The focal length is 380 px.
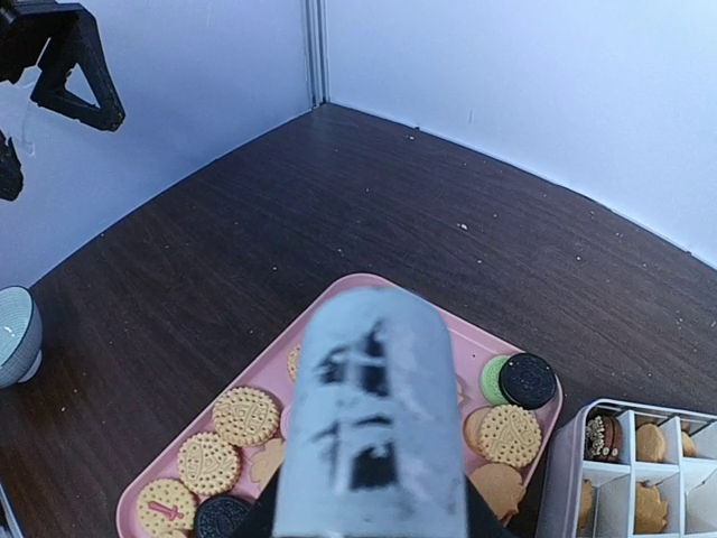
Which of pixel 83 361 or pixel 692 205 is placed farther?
pixel 692 205

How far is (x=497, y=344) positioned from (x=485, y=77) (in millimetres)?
394

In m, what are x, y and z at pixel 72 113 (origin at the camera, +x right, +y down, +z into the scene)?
(-0.183, -0.096, 0.176)

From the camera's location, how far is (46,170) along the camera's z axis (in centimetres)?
35.0

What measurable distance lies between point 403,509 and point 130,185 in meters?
0.560

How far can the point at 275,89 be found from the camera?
61.3cm

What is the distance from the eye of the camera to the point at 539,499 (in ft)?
0.694

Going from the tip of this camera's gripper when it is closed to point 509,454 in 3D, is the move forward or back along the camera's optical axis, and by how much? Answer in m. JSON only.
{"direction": "forward", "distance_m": 0.131}

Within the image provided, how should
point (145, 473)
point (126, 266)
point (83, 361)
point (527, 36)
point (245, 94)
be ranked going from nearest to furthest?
1. point (145, 473)
2. point (83, 361)
3. point (126, 266)
4. point (527, 36)
5. point (245, 94)

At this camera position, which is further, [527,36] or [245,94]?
[245,94]

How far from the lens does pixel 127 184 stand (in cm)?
46.6

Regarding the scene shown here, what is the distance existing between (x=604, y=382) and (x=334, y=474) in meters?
0.307

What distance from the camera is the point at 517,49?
0.432 metres

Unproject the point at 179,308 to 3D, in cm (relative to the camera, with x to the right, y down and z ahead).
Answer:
(-17.7, 4.1, 33.5)

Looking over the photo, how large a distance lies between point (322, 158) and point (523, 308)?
0.336m

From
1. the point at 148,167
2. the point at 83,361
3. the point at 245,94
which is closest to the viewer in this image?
the point at 83,361

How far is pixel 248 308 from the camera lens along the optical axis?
33.6cm

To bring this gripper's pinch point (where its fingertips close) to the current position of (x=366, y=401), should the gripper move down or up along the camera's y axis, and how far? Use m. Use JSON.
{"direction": "up", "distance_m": 0.025}

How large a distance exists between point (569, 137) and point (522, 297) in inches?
10.86

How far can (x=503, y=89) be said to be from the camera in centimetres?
48.1

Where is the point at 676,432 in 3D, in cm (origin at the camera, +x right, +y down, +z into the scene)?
(22.4, 11.9, 19.0)

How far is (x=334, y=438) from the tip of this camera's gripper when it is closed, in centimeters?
2.8

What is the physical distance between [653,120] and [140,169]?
705mm

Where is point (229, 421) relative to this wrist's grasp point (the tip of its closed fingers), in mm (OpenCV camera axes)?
(-96, 55, 149)

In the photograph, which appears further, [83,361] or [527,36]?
[527,36]

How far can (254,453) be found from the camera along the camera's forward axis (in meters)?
0.236

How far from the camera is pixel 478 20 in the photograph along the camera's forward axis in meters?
0.437
